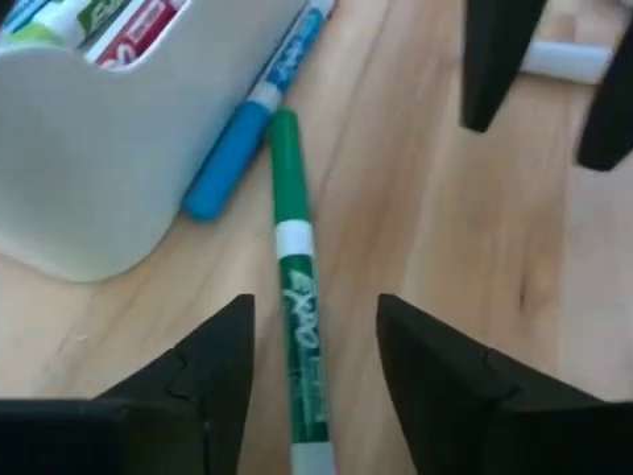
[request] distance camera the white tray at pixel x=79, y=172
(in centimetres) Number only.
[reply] 8.9
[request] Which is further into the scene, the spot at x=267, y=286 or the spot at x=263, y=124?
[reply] spot at x=263, y=124
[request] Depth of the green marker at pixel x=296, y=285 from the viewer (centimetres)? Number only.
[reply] 12.1
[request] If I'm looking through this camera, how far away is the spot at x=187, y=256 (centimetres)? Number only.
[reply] 13.2
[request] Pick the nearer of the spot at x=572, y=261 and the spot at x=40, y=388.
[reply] spot at x=40, y=388
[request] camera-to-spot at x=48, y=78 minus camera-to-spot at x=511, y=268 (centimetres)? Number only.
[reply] -6.6
